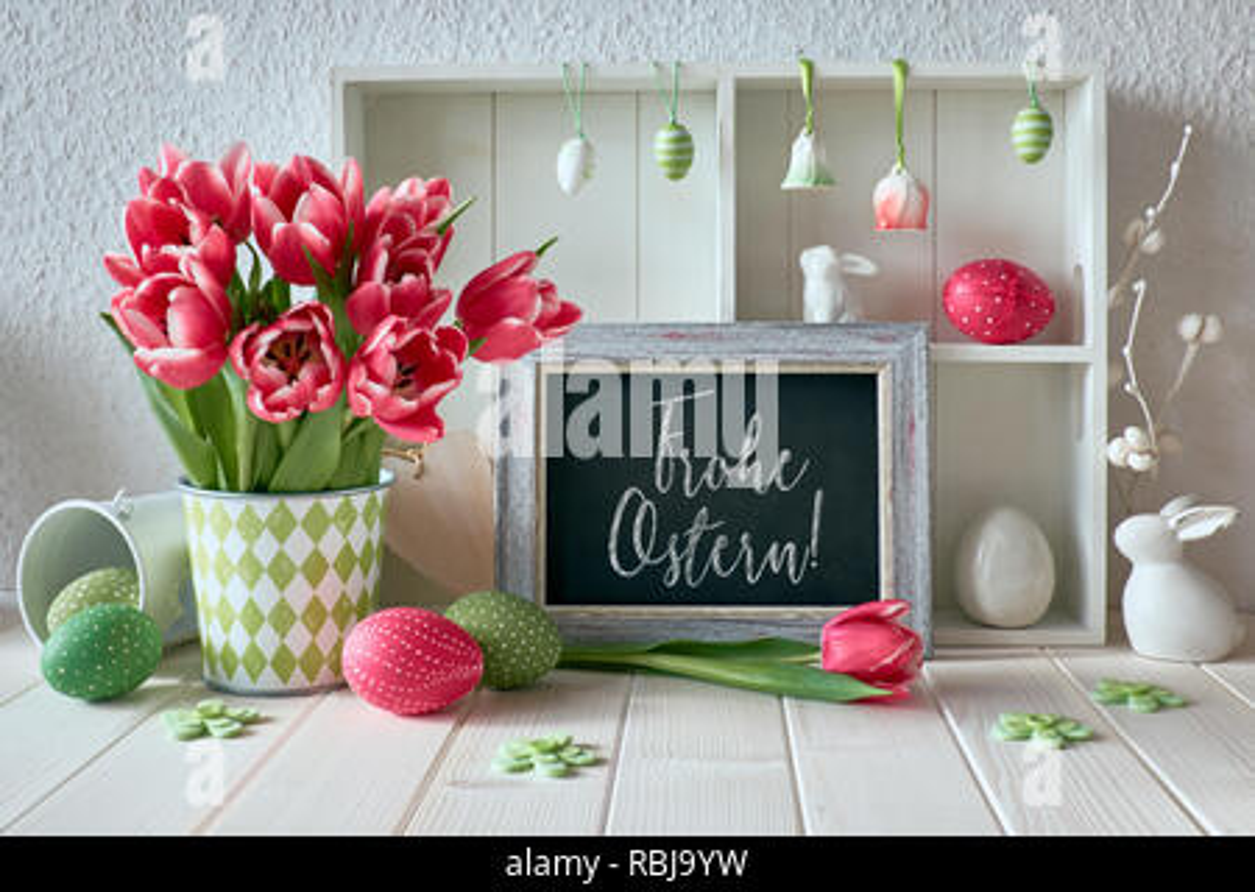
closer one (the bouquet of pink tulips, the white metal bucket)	the bouquet of pink tulips
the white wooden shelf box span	0.444 metres
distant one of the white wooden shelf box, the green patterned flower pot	the white wooden shelf box
